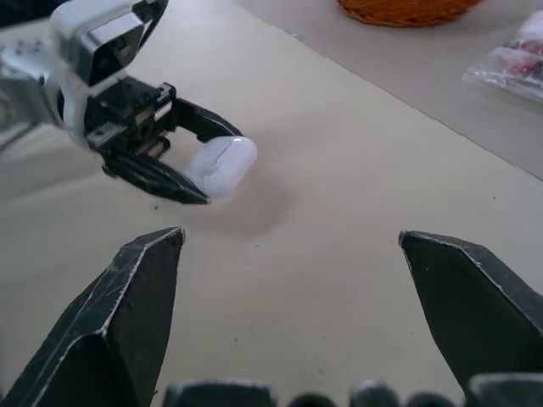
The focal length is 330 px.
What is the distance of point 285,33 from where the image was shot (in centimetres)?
46.4

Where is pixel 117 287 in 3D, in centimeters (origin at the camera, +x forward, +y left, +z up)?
(6.5, 3.0, -1.6)

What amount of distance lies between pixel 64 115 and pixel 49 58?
0.124 feet

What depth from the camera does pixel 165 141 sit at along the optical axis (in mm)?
280

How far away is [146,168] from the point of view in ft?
0.751

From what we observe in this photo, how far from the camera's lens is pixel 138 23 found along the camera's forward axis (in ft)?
0.659

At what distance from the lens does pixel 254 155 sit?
0.824ft

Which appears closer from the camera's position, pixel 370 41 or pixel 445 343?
pixel 445 343

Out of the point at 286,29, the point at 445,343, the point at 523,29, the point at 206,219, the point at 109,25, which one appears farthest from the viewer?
the point at 286,29

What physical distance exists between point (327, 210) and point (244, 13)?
0.417m

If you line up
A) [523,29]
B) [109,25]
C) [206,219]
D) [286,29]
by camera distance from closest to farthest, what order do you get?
[109,25]
[206,219]
[523,29]
[286,29]

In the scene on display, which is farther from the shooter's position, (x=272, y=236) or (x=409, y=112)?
(x=409, y=112)

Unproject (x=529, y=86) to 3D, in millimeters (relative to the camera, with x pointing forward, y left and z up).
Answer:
(306, -240, 112)

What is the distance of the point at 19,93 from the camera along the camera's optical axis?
0.772ft

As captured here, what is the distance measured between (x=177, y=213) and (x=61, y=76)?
12.0cm

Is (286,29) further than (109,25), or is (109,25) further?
(286,29)

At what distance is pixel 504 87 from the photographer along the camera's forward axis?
1.043 ft

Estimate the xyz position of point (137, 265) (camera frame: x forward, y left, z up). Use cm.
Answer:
(7.0, 2.8, -1.3)

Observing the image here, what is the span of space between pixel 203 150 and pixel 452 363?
0.212 m

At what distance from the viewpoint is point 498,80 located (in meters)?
0.320

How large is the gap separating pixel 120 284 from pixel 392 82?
374mm

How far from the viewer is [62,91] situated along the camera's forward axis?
0.220 metres

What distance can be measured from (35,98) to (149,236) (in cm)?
21.5
